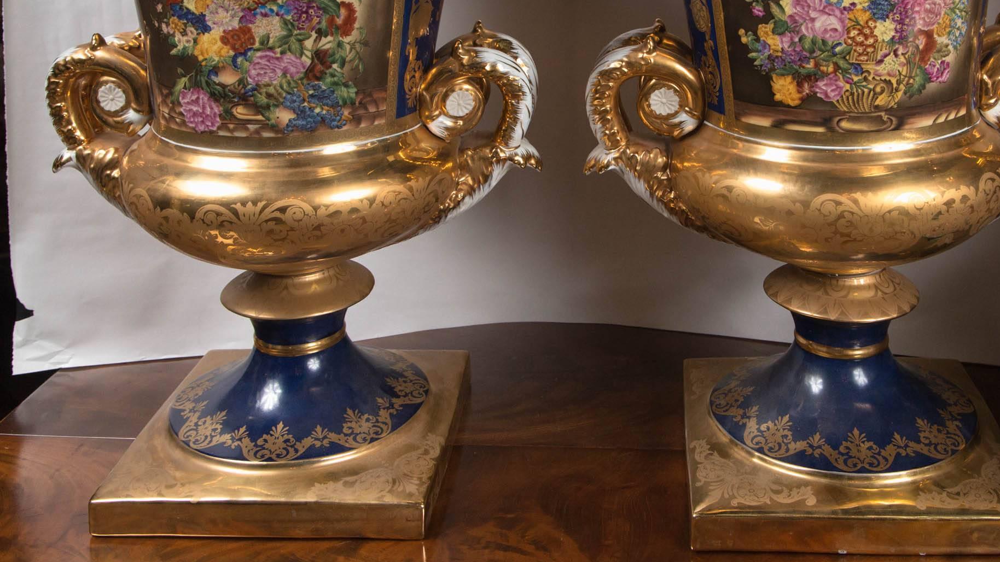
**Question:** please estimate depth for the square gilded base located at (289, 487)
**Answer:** 155 centimetres.

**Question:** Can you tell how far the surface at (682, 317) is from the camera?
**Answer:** 197 centimetres.

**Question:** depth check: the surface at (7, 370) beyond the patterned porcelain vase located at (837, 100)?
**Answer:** Yes.

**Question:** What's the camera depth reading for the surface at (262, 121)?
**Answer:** 149 centimetres.

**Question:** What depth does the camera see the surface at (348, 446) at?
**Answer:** 160 centimetres.

